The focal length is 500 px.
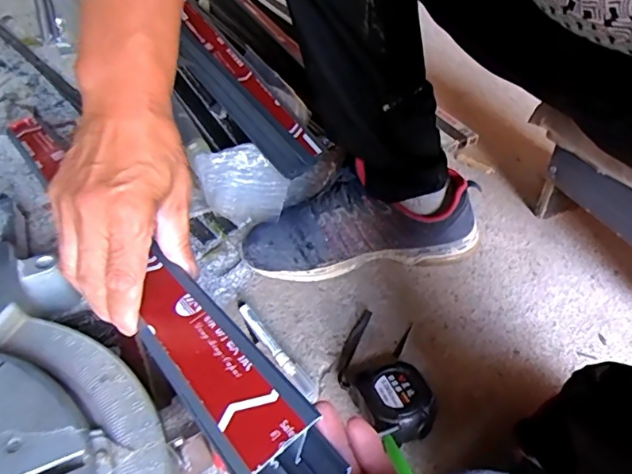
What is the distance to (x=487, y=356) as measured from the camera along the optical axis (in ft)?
1.730

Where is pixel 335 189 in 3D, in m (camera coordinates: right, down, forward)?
(0.023, -0.056, 0.588)

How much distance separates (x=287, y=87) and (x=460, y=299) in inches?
14.70

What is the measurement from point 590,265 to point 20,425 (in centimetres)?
61.4

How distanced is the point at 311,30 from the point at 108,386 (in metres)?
0.369

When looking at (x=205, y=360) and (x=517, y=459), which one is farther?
(x=517, y=459)

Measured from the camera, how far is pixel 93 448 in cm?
34.7

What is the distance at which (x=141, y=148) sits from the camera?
333 mm

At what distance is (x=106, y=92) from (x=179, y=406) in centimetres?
22.5

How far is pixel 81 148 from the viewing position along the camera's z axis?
0.340m

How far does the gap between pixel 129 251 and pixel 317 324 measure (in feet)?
0.893

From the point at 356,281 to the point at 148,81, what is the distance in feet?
1.132

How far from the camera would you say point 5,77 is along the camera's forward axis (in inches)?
34.68

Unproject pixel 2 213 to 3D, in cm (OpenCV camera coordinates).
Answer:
(-32.8, -2.4, 52.6)

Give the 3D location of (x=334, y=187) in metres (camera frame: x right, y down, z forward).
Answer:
(0.022, -0.058, 0.589)

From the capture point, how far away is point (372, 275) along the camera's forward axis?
23.87 inches

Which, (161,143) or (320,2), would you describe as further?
(320,2)

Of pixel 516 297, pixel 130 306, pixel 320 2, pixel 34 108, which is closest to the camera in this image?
pixel 130 306

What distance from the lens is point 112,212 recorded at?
31.7cm

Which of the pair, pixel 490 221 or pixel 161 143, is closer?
pixel 161 143

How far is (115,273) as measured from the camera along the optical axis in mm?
326

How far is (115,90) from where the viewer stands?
333 millimetres

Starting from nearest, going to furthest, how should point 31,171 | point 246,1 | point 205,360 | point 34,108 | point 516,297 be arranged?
1. point 205,360
2. point 516,297
3. point 31,171
4. point 34,108
5. point 246,1
